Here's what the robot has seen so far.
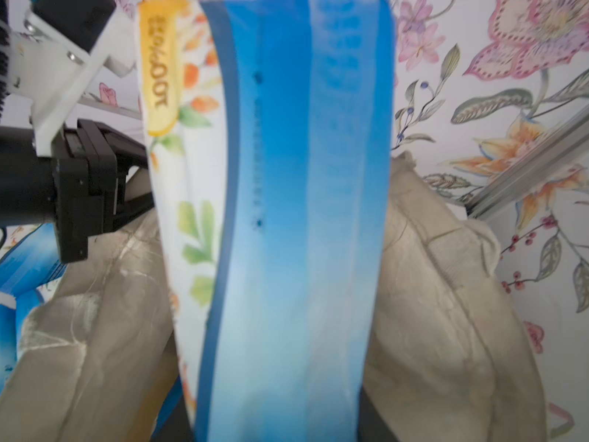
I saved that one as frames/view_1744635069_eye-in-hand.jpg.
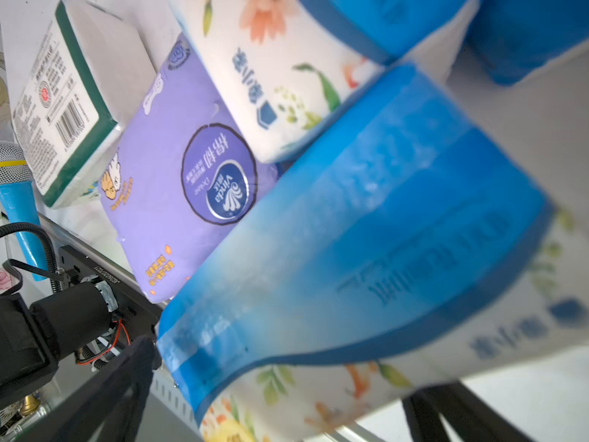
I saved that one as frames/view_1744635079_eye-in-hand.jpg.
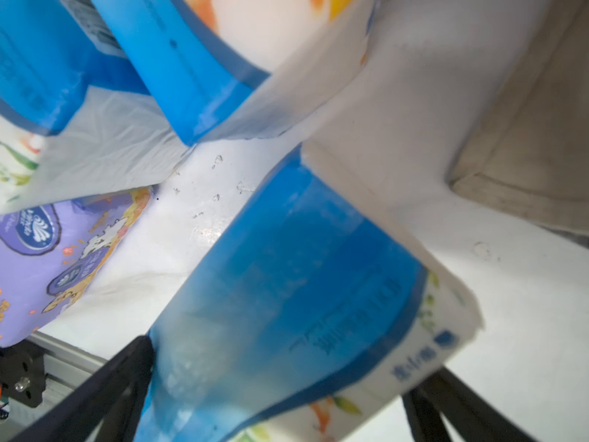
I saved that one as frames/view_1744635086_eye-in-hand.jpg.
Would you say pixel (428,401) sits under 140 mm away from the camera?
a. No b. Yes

b

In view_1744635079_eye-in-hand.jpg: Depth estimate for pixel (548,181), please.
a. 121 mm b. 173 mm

a

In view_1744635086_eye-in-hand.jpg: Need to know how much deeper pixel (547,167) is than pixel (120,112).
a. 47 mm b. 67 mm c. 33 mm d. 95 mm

a

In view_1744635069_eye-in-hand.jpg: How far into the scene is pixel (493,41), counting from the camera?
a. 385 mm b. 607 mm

a

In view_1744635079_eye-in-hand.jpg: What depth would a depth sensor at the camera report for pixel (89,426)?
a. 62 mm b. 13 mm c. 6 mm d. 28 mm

a

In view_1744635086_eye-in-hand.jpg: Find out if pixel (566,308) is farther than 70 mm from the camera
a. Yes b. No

a

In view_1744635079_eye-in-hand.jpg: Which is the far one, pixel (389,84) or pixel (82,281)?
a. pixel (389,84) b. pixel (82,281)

b

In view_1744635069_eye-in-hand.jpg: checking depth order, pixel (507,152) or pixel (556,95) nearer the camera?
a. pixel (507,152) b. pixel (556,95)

b

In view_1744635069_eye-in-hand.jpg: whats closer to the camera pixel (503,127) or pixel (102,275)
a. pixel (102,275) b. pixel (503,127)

a

